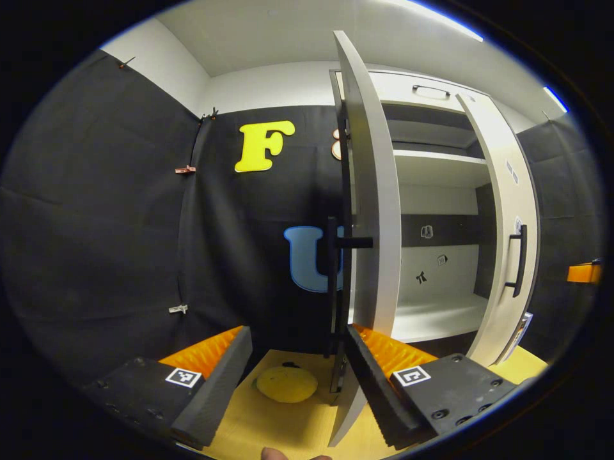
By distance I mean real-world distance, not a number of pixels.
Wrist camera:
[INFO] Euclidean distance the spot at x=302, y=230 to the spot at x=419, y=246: 48.2 centimetres.
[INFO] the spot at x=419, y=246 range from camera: 61.0 centimetres.
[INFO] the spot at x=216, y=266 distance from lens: 84.5 centimetres.
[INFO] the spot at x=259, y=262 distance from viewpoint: 86.5 centimetres.
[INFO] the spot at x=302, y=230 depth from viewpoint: 87.8 centimetres.
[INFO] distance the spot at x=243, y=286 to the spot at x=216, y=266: 16.1 centimetres.
